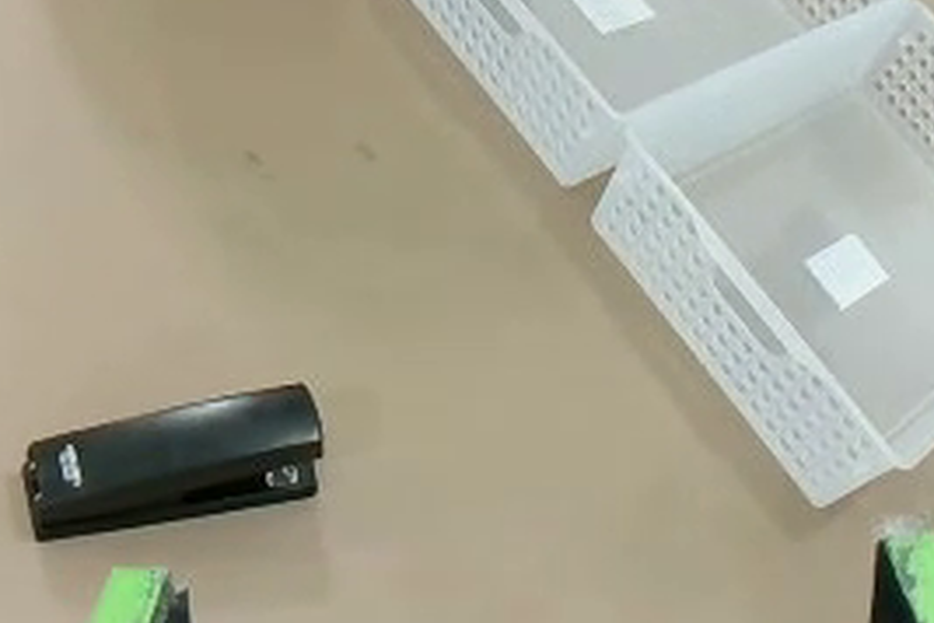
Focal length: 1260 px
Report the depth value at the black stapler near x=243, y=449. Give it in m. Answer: Depth: 0.472 metres.
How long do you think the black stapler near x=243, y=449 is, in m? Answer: It's 0.116 metres long.
